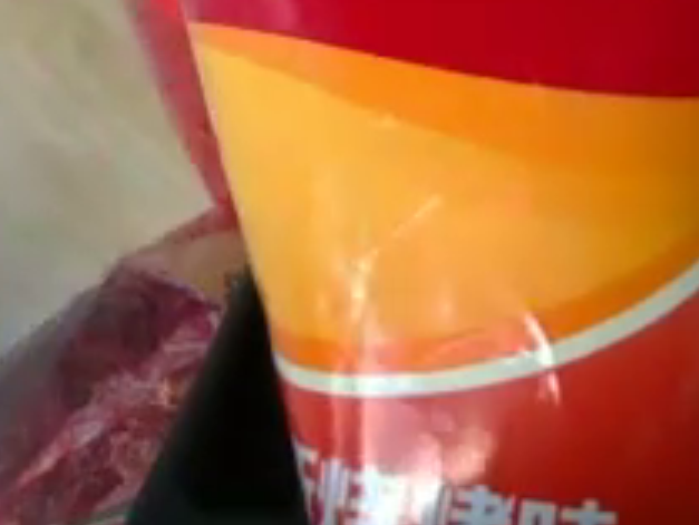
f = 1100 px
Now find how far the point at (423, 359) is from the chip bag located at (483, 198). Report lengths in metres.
approximately 0.011 meters

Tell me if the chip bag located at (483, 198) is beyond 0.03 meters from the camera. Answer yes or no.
yes

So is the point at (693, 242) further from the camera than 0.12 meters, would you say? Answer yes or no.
no

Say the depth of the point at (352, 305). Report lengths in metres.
approximately 0.069 meters

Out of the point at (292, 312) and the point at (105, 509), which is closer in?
the point at (292, 312)

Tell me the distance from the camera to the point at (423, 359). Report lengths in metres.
approximately 0.068 meters

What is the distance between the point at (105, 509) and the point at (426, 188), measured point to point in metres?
approximately 0.046 meters

